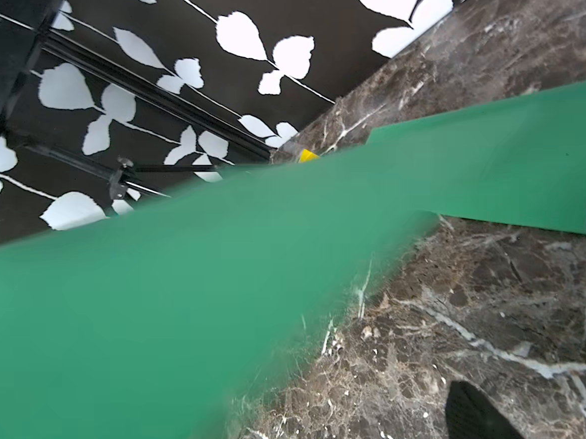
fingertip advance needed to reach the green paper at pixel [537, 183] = 163 mm
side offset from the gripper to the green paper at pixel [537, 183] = 162 mm right
